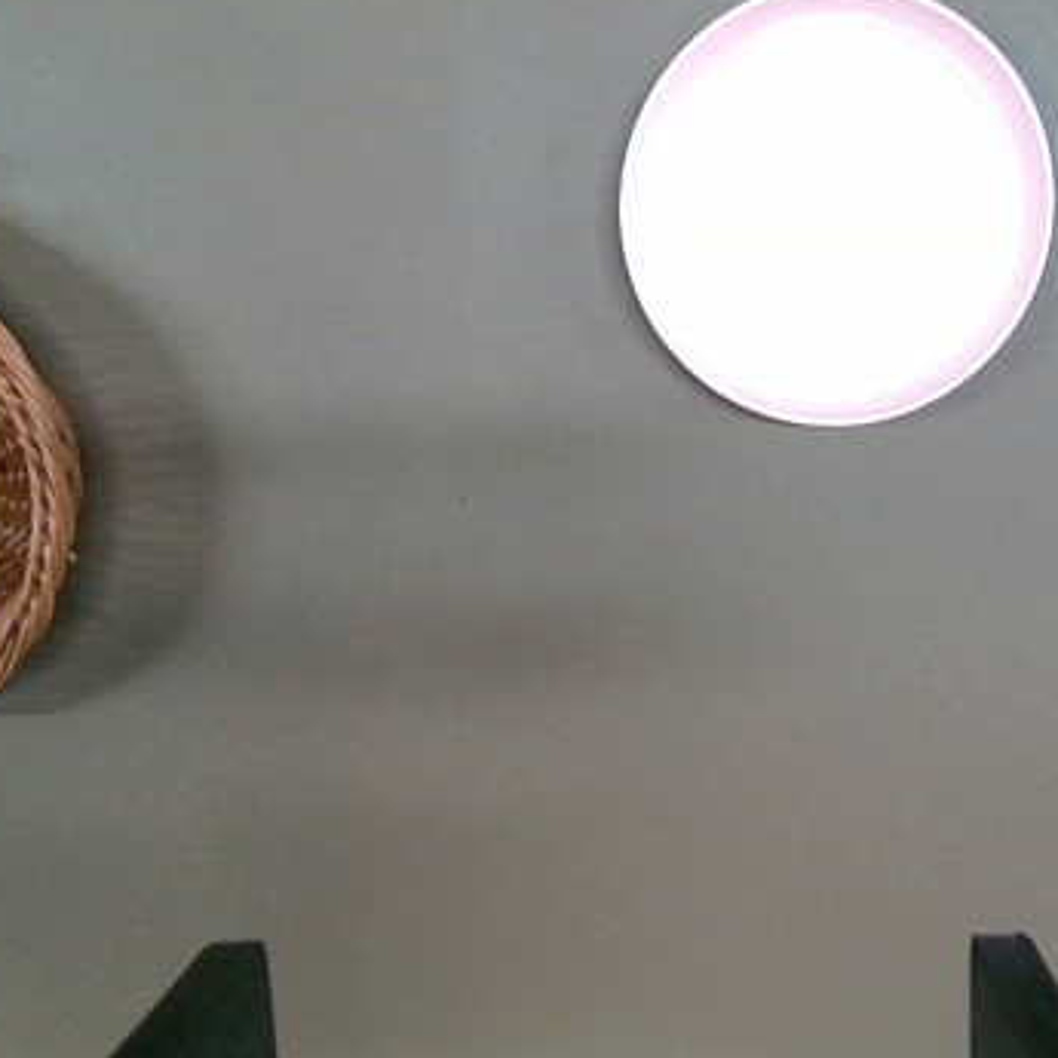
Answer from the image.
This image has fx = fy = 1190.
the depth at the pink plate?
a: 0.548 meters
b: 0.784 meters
a: 0.548 meters
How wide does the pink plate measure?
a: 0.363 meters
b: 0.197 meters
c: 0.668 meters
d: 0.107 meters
b: 0.197 meters
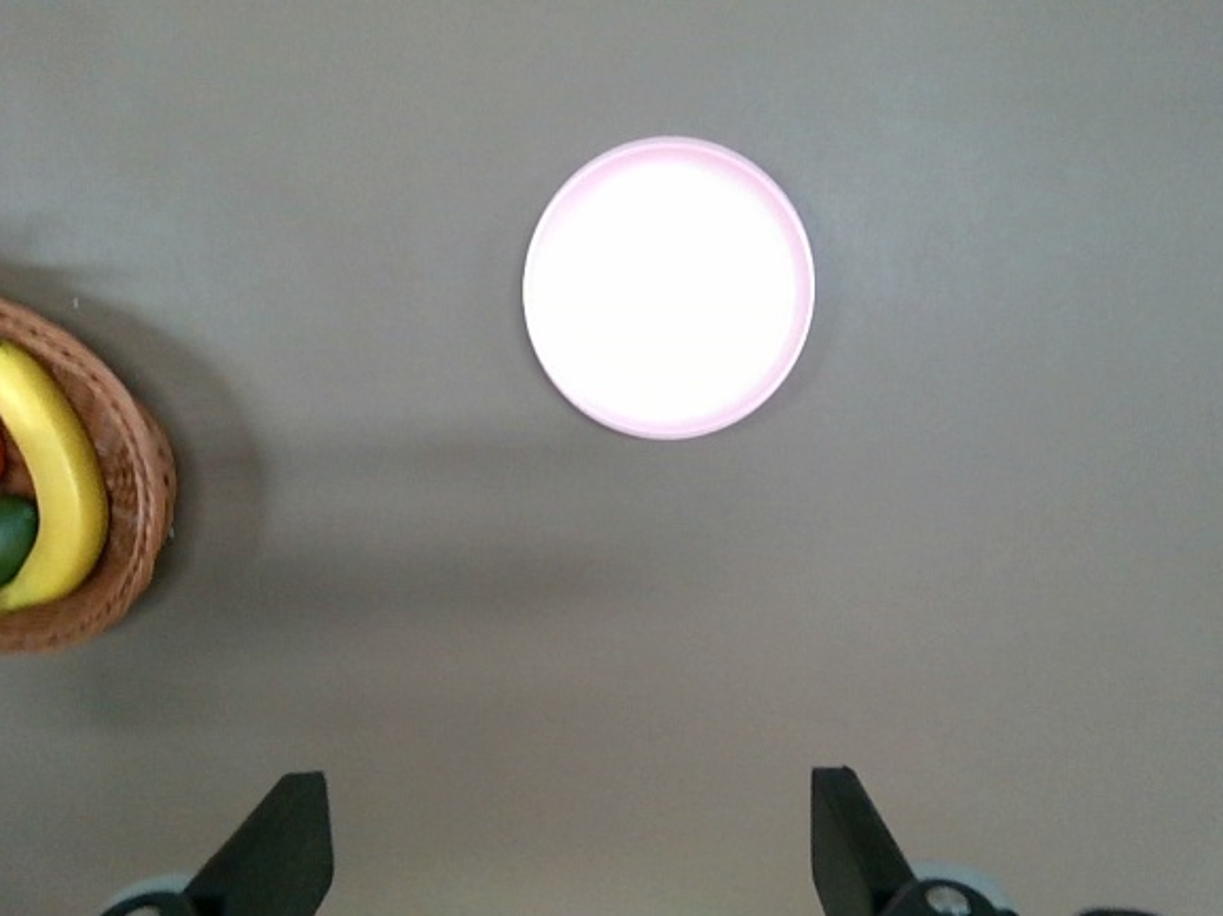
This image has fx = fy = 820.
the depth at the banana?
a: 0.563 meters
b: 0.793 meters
a: 0.563 meters
